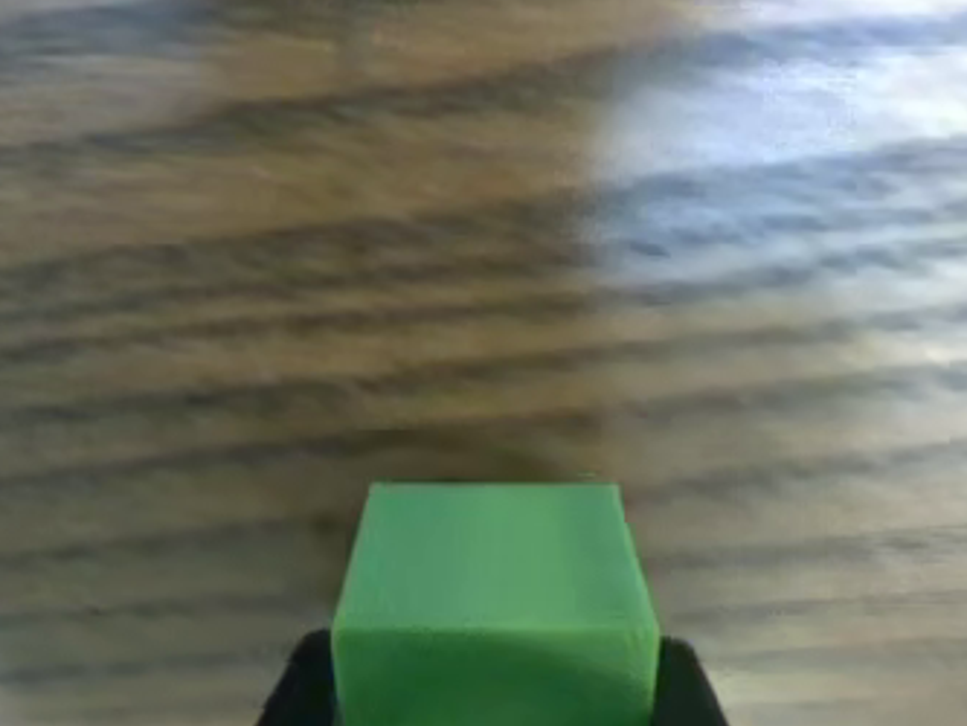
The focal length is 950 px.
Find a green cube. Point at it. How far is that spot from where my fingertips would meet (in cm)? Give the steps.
Where the fingertips would meet: at (490, 687), depth ~ 9.8 cm
Green cube: at (495, 637), depth ~ 8.1 cm
Forward = object depth - fingertip depth = 8.1 - 9.8 = -1.7 cm
Right of the fingertips ~ 0.0 cm
Down from the fingertips ~ -0.9 cm
Distance = sqrt(forward**2 + right**2 + down**2) = sqrt((-1.7)**2 + 0.0**2 + (-0.9)**2) = 1.9 cm
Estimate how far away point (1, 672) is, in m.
0.109
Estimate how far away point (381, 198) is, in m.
0.091
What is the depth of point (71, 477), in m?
0.101
